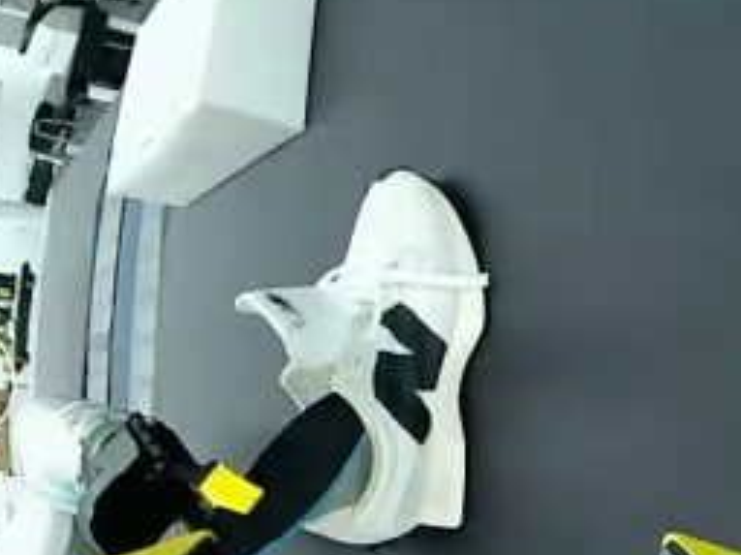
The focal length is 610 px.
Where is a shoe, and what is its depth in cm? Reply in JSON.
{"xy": [387, 326], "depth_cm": 43.5}
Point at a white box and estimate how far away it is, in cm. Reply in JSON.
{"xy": [213, 94], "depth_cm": 59.2}
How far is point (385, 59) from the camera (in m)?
0.585
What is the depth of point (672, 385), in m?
0.352
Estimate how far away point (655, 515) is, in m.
0.349
